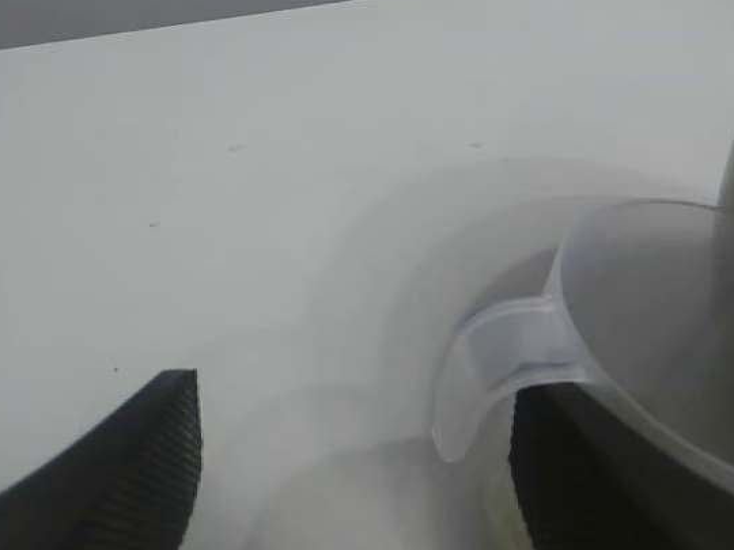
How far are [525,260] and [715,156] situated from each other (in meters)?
0.147

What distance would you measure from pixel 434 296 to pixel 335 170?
0.079 metres

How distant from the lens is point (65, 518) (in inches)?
2.98

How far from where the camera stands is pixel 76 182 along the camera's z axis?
0.264m

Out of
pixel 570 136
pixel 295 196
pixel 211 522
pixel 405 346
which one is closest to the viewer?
pixel 211 522

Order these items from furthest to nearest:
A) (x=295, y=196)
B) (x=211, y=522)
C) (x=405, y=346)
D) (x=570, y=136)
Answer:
(x=570, y=136), (x=295, y=196), (x=405, y=346), (x=211, y=522)

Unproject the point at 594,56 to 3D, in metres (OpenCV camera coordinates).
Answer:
(0.136, -0.131, 0.418)

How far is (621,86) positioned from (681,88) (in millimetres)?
37

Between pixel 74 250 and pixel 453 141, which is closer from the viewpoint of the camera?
pixel 74 250

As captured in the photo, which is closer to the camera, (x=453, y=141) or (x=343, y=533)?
(x=343, y=533)

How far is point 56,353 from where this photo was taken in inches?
8.15

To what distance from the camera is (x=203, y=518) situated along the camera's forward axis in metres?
0.178

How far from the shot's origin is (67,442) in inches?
7.38

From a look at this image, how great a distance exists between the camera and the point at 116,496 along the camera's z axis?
85 millimetres

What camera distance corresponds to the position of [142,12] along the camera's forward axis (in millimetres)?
432

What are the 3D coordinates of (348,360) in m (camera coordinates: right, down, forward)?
(-0.006, 0.027, 0.221)

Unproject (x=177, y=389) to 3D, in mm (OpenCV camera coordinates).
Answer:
(-29, 18, 109)

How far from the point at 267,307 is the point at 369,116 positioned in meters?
0.136

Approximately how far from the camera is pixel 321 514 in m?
0.184

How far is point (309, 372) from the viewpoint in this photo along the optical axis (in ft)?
0.709

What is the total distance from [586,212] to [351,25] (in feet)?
0.609

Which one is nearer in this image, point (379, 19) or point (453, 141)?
point (453, 141)

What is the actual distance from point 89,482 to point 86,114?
24.8 centimetres
